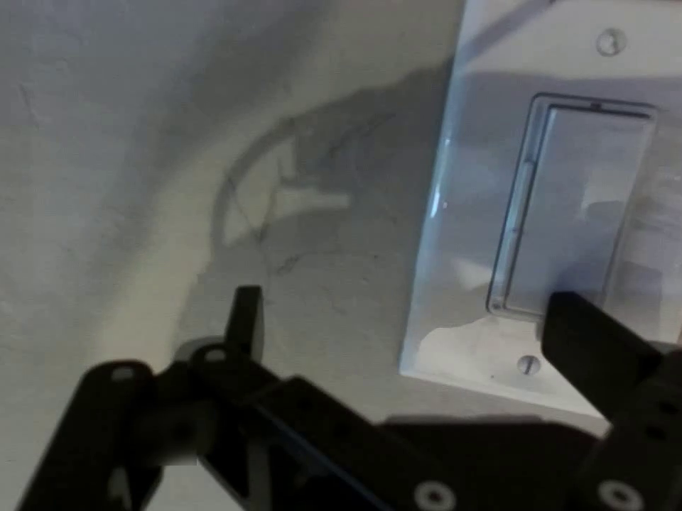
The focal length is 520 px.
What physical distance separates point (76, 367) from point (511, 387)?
163 millimetres

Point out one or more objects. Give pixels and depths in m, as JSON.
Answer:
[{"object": "rocker", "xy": [576, 206], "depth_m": 0.156}, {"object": "switch plate", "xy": [679, 184], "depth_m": 0.151}, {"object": "screw", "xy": [528, 365], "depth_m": 0.171}]

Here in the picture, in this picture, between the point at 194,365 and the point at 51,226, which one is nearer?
the point at 194,365

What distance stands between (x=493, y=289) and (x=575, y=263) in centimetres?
2.4

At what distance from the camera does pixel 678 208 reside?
152mm

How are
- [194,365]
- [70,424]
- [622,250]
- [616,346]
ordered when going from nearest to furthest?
[70,424] < [194,365] < [616,346] < [622,250]

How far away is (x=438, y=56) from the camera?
6.21 inches

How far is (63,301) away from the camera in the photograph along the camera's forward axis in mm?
195

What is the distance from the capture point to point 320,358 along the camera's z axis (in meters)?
0.185

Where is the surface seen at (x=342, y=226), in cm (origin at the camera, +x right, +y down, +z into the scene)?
(0.0, -1.0, 17.4)

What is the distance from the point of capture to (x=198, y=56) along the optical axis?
168 mm

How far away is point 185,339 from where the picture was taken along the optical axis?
19.2 centimetres

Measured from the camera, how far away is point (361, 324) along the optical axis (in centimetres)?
18.0

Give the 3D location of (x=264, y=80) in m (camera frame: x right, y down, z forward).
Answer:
(-0.025, -0.056, 0.166)

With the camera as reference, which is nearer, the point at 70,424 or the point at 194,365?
the point at 70,424

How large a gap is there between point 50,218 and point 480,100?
0.511 ft

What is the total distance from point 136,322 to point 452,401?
119 millimetres

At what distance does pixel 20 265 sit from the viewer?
0.638 ft
